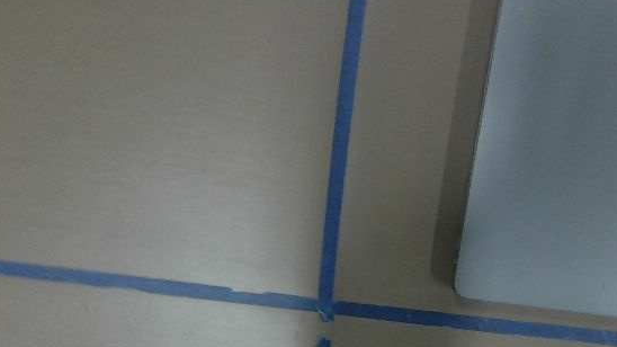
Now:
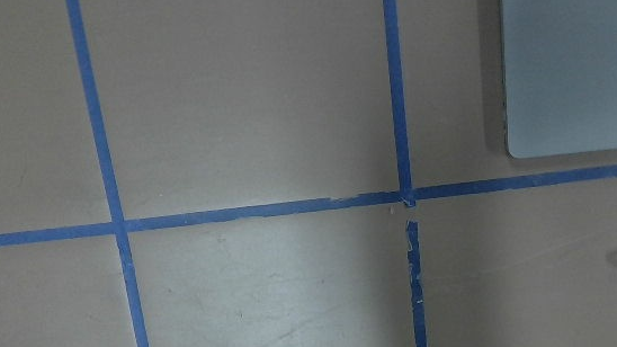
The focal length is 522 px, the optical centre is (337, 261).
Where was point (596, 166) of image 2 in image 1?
[556, 323]
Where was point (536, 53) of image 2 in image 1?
[512, 178]
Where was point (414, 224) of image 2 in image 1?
[327, 342]
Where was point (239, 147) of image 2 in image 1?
[132, 203]
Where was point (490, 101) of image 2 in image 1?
[446, 220]
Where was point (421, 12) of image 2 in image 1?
[385, 96]
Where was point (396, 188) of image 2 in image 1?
[314, 295]
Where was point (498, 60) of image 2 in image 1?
[466, 174]
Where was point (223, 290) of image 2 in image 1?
out of view
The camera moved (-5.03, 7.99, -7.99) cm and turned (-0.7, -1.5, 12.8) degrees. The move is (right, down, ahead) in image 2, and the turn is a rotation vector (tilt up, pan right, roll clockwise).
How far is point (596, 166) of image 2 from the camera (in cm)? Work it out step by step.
In image 1: (556, 323)
Lens distortion: small
Without the rotation = (556, 323) rotated by (0.7, 1.5, -12.8) degrees = (580, 265)
Parallax in y = 265 − 166 = 99 px
Pixels from centre = 265 − 261 = 4 px
Depth = (focal length × move down − pixels from centre × move ahead) ÷ parallax = (522 × 7.99 − 4 × (-7.99)) ÷ 99 = (4170.78 − (-31.96)) ÷ 99 = 4202.74 ÷ 99 = 42.5 cm
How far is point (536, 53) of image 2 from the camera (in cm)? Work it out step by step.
In image 1: (512, 178)
Lens distortion: small
Without the rotation = (512, 178) rotated by (0.7, 1.5, -12.8) degrees = (504, 132)
Parallax in y = 132 − 53 = 79 px
Pixels from centre = 132 − 261 = -129 px
Depth = (focal length × move down − pixels from centre × move ahead) ÷ parallax = (522 × 7.99 − (-129) × (-7.99)) ÷ 79 = (4170.78 − 1030.71) ÷ 79 = 3140.07 ÷ 79 = 39.7 cm
